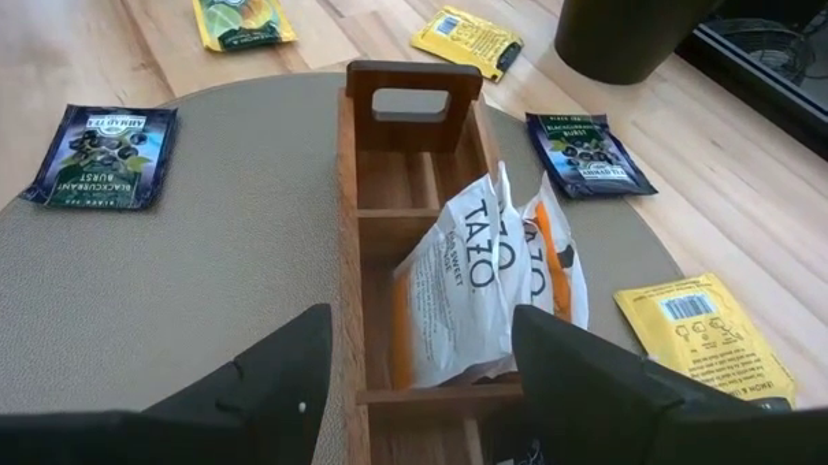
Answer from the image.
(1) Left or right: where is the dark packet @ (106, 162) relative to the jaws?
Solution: Left
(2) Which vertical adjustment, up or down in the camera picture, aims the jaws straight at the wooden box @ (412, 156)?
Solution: Up
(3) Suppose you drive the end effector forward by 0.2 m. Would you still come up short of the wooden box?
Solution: No
